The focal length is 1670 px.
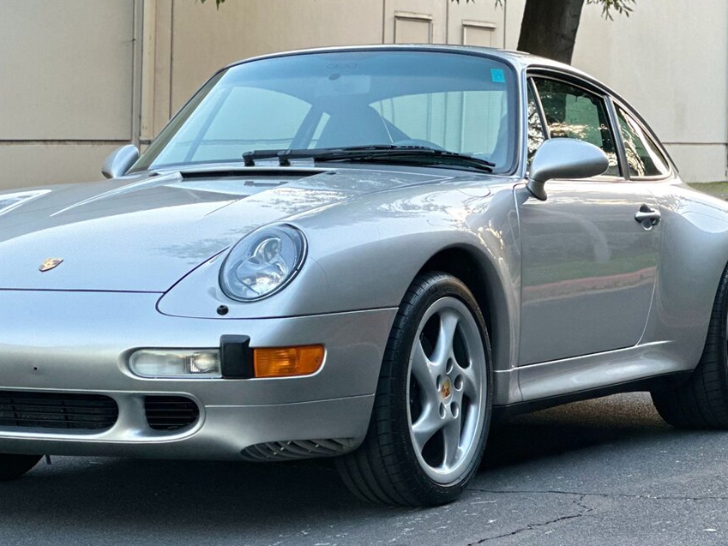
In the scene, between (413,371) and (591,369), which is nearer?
(413,371)

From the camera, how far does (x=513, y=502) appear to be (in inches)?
209

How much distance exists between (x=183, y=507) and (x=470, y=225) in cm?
126

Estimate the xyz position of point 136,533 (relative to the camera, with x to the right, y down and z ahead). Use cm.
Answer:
(-66, 76, 485)

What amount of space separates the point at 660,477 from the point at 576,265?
79 centimetres

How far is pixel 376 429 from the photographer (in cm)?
484

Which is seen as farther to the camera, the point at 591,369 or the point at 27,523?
the point at 591,369

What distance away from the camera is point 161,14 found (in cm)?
1890

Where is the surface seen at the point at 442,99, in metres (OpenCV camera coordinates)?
(0.28, -0.61, 5.93)

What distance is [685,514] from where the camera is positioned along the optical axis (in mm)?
5168

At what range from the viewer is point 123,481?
18.4 feet

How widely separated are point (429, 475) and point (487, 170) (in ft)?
3.97

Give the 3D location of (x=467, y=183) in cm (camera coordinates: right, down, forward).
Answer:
(34, -29, 549)

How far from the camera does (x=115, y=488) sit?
5.50 meters

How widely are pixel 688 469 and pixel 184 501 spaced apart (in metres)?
1.87

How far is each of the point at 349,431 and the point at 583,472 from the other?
1.41 meters

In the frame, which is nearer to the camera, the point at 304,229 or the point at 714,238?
the point at 304,229

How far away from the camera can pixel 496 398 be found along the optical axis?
545cm

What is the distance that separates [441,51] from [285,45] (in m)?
14.8

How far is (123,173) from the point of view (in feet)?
20.4

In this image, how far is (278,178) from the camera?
5.43 meters
